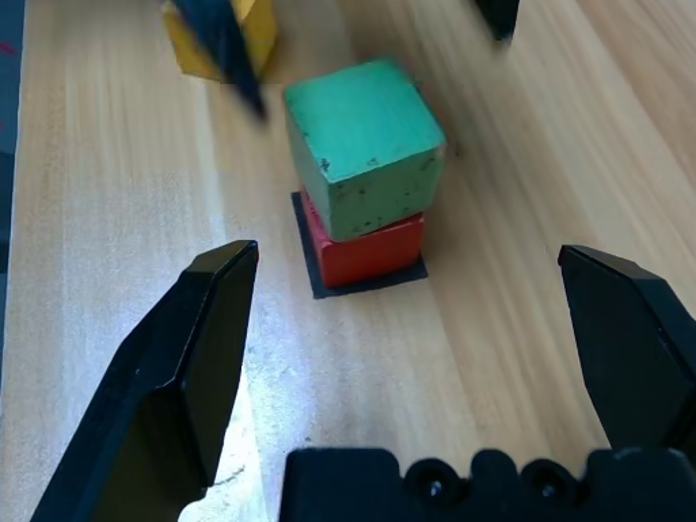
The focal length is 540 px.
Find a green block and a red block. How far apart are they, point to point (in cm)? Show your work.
Green block: at (366, 140), depth ≈ 17.2 cm
Red block: at (385, 250), depth ≈ 21.4 cm
Offset across the image ≈ 3.7 cm
Depth offset = 21.4 - 17.2 = 4.2 cm
Distance = sqrt(offset across the image^2 + depth offset^2) = sqrt(3.7^2 + 4.2^2) = 5.6 cm
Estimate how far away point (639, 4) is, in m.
0.325
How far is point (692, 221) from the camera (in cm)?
25.0
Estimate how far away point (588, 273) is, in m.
0.116
